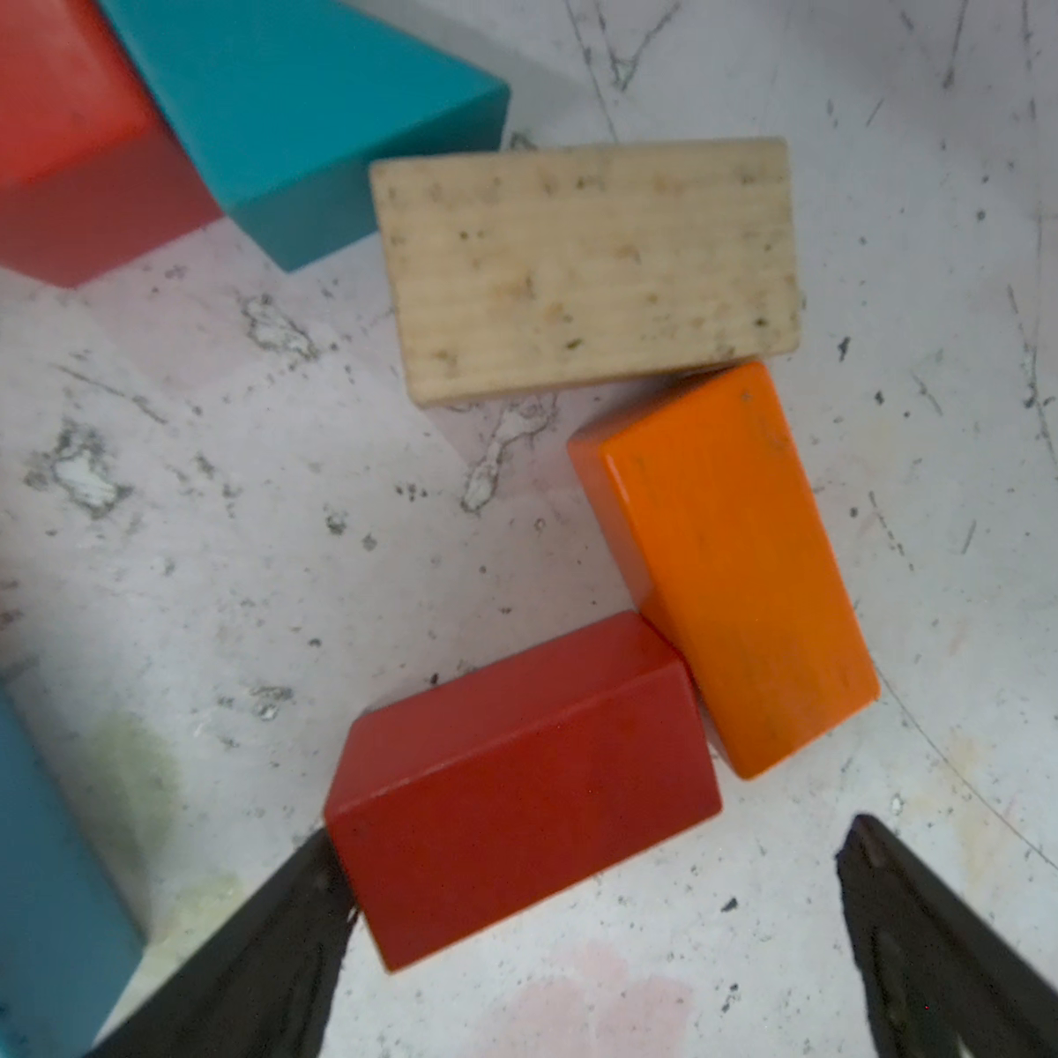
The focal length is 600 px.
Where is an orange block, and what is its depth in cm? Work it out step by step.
Pixel: (690, 472)
Endpoints: (662, 397), (803, 745)
Apparent size = sqrt((803 - 662)**2 + (745 - 397)**2) = 375 px
Actual size ~ 6.0 cm
Depth = focal length * actual size / apparent size = 600 * 6.0 / 375 = 9.6 cm
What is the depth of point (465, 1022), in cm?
12.6
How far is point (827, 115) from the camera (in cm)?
12.0
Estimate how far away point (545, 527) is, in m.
0.12
